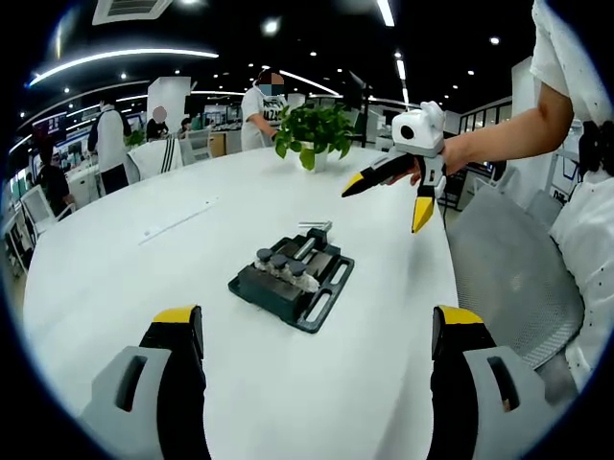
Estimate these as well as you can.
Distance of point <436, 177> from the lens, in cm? 24 centimeters.
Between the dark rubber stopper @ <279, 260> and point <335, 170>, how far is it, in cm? Roughly 76 centimeters.
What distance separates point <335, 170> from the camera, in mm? About 917 millimeters from the camera.
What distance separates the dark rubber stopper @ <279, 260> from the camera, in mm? Around 225 millimeters.
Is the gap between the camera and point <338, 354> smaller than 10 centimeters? Nope.
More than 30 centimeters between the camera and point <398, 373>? Nope.
